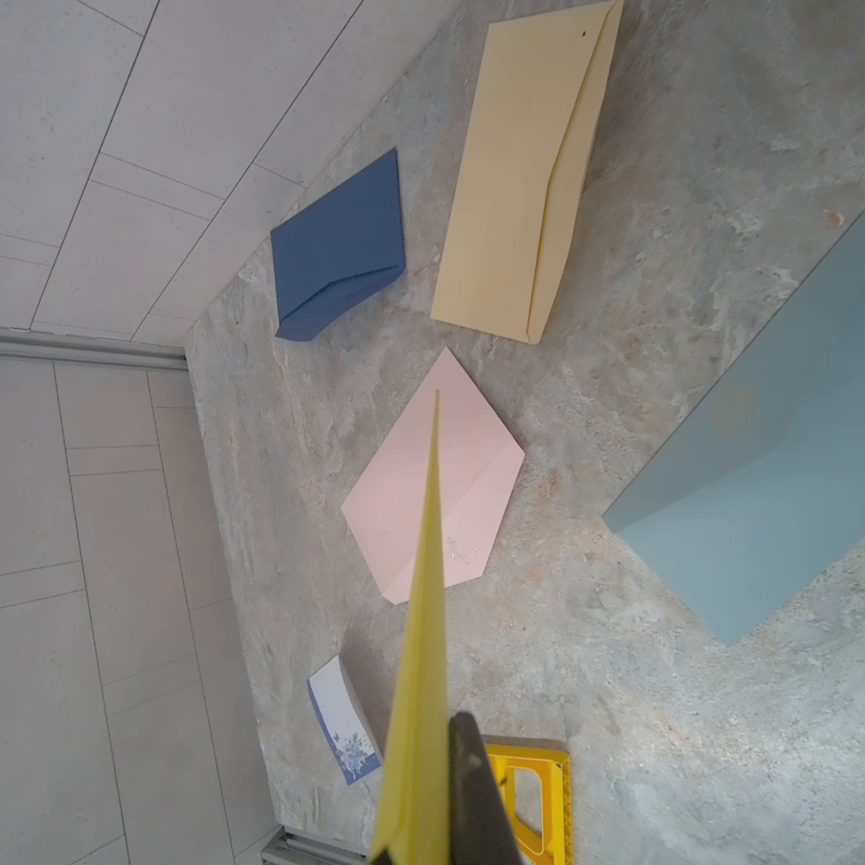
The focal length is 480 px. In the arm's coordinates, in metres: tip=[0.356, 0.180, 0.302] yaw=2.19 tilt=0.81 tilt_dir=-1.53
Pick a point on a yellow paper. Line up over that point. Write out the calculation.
Yellow paper: pixel (411, 815)
Where the gripper would land: (736, 525)
Offset right in the picture ≈ 0.018 m (measured parallel to the ground, though from here the point appears left of the landing spot)
Offset up in the picture ≈ 0.009 m (measured parallel to the ground, though from here the point appears below the landing spot)
Picture right, in the arm's axes = (cos(yaw), sin(yaw)) = (cos(2.19), sin(2.19)) = (-0.580, 0.814)
Picture up, in the arm's axes = (-sin(yaw), cos(yaw)) = (-0.814, -0.580)
Move = offset right * picture right + offset up * picture up = 0.018 * (-0.580, 0.814) + 0.009 * (-0.814, -0.580) = (-0.018, 0.009) m
New position = tip + move = (0.356, 0.180) + (-0.018, 0.009) = (0.338, 0.189) m
Length of the move = sqrt((-0.018)^2 + 0.009^2) = 0.02012 m
Lined up before moving (within 0.02 m)? 0.02012 >= 0.02, so no
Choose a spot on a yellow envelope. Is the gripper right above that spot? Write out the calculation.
Yellow envelope: pixel (546, 58)
Where the gripper would land: (736, 525)
Offset right in the picture ≈ -0.137 m
Offset up in the picture ≈ 0.323 m
Picture right, in the arm's axes = (cos(yaw), sin(yaw)) = (cos(2.19), sin(2.19)) = (-0.580, 0.814)
Picture up, in the arm's axes = (-sin(yaw), cos(yaw)) = (-0.814, -0.580)
Move = offset right * picture right + offset up * picture up = -0.137 * (-0.580, 0.814) + 0.323 * (-0.814, -0.580) = (-0.183, -0.299) m
New position = tip + move = (0.356, 0.180) + (-0.183, -0.299) = (0.173, -0.119) m
Length of the move = sqrt((-0.183)^2 + (-0.299)^2) = 0.351 m
Lined up (within 0.02 m)? 0.351 >= 0.02, so no
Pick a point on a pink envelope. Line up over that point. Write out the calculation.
Pink envelope: pixel (478, 452)
Where the gripper would land: (736, 525)
Offset right in the picture ≈ -0.201 m
Offset up in the picture ≈ 0.037 m
Picture right, in the arm's axes = (cos(yaw), sin(yaw)) = (cos(2.19), sin(2.19)) = (-0.580, 0.814)
Picture up, in the arm's axes = (-sin(yaw), cos(yaw)) = (-0.814, -0.580)
Move = offset right * picture right + offset up * picture up = -0.201 * (-0.580, 0.814) + 0.037 * (-0.814, -0.580) = (0.086, -0.185) m
New position = tip + move = (0.356, 0.180) + (0.086, -0.185) = (0.442, -0.005) m
Length of the move = sqrt(0.086^2 + (-0.185)^2) = 0.204 m
Lined up before moving (within 0.02 m)? 0.204 >= 0.02, so no
